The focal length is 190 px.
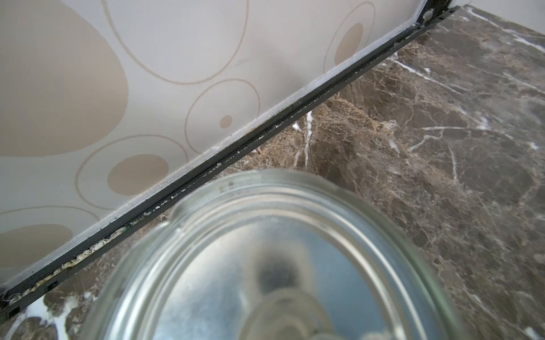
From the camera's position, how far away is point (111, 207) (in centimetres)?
21.4

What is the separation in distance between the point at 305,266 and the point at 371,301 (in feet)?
0.260

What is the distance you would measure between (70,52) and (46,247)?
19.3cm

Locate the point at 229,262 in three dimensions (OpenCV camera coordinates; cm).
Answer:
(-3.2, 6.9, 15.2)

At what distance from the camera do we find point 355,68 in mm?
319

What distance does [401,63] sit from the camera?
0.249 metres

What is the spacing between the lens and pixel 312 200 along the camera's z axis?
0.170 metres

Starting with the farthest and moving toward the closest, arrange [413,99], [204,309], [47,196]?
1. [413,99]
2. [47,196]
3. [204,309]

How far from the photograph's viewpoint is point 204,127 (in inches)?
8.83

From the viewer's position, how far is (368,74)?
0.794ft

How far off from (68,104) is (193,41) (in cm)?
9.9

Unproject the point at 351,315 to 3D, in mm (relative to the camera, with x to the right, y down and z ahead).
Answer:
(57, 95, 133)

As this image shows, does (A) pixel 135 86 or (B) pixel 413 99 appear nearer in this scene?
(A) pixel 135 86

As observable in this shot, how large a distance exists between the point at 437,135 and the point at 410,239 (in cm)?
11.3

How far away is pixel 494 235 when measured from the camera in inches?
6.00

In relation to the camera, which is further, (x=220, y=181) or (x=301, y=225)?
(x=220, y=181)

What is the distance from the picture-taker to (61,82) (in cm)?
12.4

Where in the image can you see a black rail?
[265,129]
